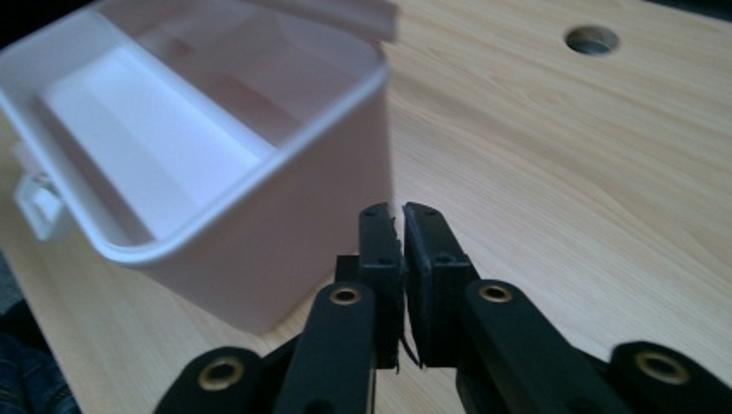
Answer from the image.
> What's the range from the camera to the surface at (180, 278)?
16.1 cm
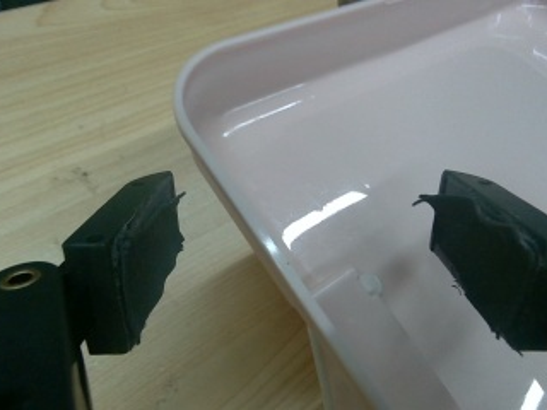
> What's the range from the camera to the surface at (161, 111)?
22.5 cm
